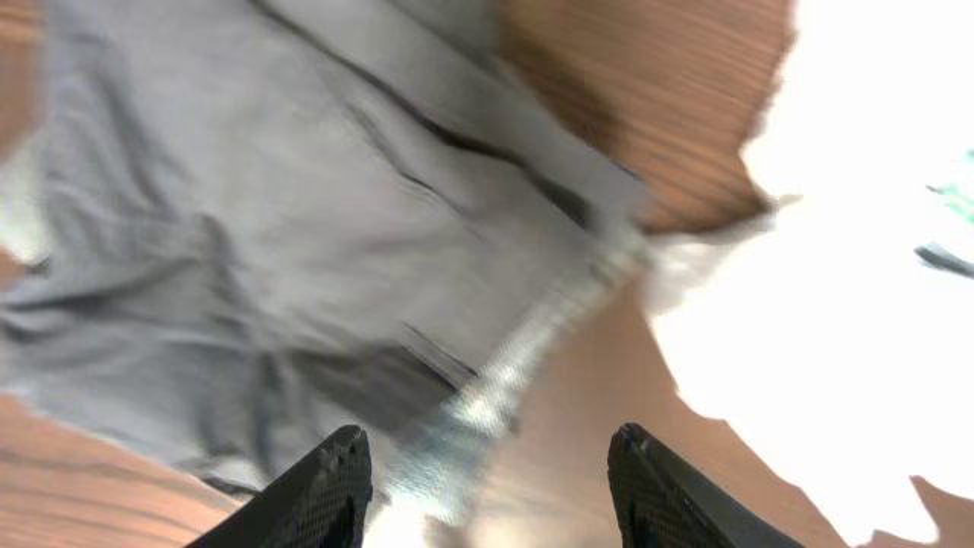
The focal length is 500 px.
Q1. Test item: indicate whether the grey garment located at 326,200 is located left or right of the gripper.
A1. Left.

Q2. Robot self-check: advance 8.2 centimeters in gripper direction; still short of the grey garment located at 326,200? (Y/N)
A2. Y.

